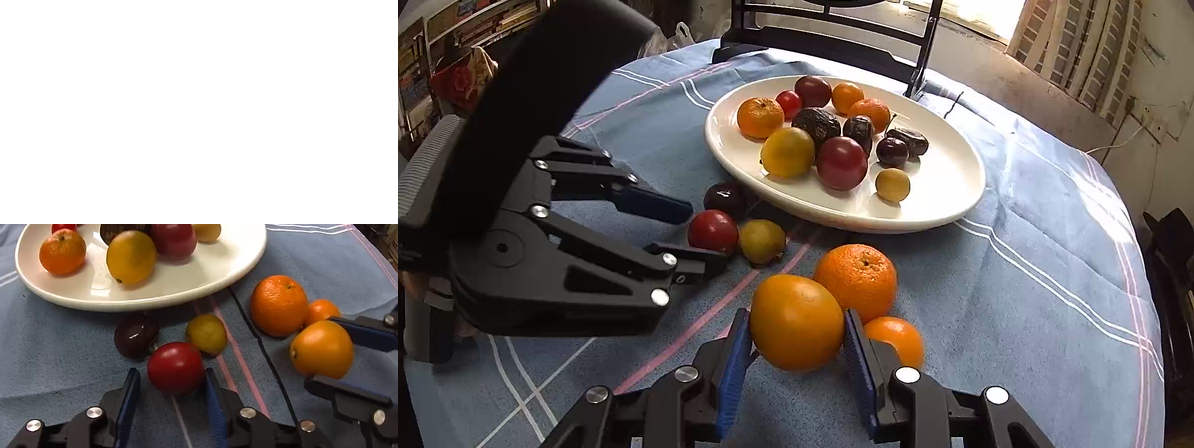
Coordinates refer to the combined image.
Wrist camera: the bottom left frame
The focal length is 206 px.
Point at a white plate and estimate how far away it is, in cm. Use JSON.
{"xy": [240, 271], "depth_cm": 12.8}
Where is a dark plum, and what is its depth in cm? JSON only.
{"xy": [135, 336], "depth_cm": 11.9}
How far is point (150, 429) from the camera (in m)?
0.108
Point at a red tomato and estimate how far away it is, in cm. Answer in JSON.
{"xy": [176, 368], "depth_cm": 10.3}
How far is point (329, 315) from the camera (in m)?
0.118
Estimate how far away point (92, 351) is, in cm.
13.3
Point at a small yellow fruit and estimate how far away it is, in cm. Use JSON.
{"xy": [207, 335], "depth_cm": 11.8}
